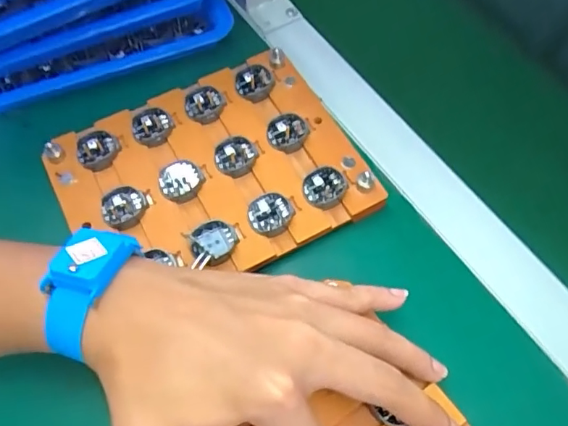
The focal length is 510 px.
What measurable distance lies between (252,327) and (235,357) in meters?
0.016

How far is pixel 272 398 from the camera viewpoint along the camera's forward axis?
0.659 ft

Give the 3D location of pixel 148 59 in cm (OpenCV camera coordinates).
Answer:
(-10.0, -11.3, 37.7)

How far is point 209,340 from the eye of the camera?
220mm

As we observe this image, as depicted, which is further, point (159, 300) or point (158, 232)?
point (158, 232)

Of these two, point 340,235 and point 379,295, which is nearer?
point 379,295

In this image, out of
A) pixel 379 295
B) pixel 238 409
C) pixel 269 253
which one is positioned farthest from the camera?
pixel 269 253

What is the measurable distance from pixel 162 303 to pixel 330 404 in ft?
0.343

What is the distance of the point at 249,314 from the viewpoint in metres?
0.230

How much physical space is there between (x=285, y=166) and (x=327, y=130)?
0.040 meters

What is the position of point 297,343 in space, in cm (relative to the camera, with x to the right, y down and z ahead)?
(0.6, 5.5, 21.6)

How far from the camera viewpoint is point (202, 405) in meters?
0.206

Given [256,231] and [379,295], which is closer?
[379,295]

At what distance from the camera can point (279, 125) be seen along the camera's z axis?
352 millimetres

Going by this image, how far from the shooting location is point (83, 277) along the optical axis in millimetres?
228

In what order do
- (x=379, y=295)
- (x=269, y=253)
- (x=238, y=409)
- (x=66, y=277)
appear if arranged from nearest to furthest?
(x=238, y=409)
(x=66, y=277)
(x=379, y=295)
(x=269, y=253)

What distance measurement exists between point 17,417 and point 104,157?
16.6 cm

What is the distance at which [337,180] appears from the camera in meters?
0.334

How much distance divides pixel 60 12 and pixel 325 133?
0.186 m

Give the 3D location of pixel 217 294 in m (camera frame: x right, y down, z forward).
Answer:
(-0.031, 0.038, 0.241)

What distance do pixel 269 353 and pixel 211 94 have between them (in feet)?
0.703

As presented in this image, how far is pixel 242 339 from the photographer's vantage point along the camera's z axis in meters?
0.219

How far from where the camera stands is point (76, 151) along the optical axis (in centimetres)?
34.6
